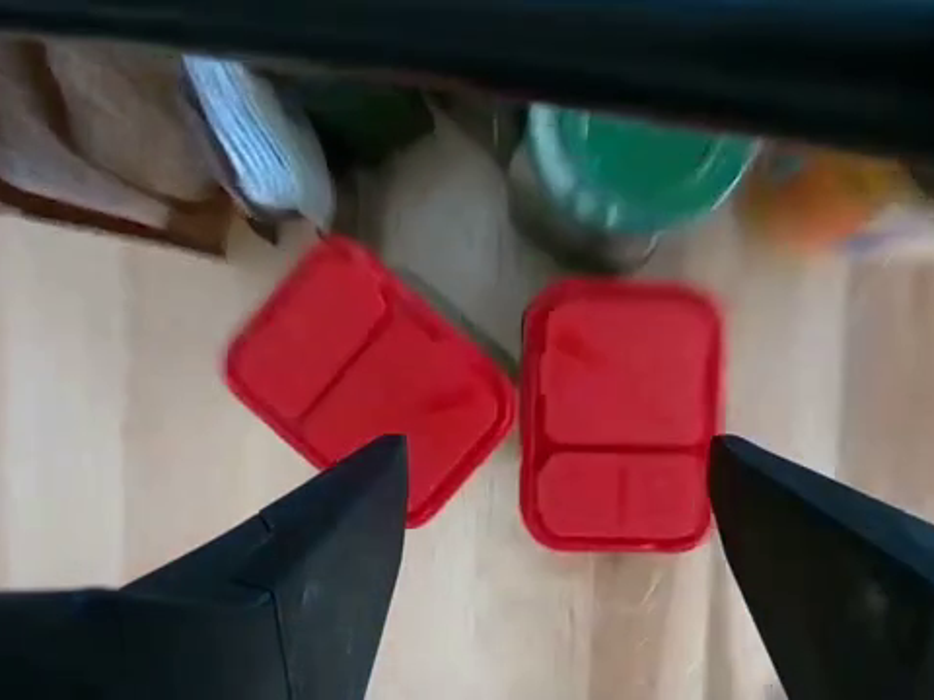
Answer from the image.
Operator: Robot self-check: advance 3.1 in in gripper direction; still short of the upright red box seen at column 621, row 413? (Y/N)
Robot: N
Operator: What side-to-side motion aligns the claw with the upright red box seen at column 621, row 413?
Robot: 0.7 in to the right, approximately.
